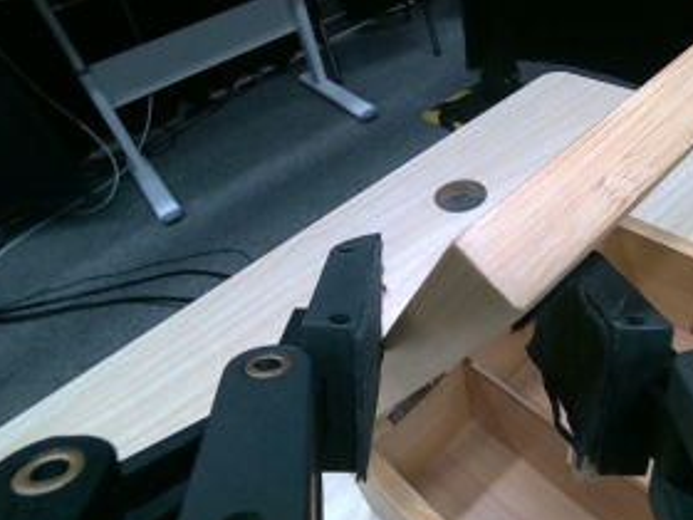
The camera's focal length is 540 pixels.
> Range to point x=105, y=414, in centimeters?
approx. 43.1 cm
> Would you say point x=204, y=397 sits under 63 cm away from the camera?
yes
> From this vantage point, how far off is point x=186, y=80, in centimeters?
approx. 249.4 cm
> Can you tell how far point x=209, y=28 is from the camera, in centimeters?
approx. 209.2 cm
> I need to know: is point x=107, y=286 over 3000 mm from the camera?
no
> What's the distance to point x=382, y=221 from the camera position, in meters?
approx. 0.514 m
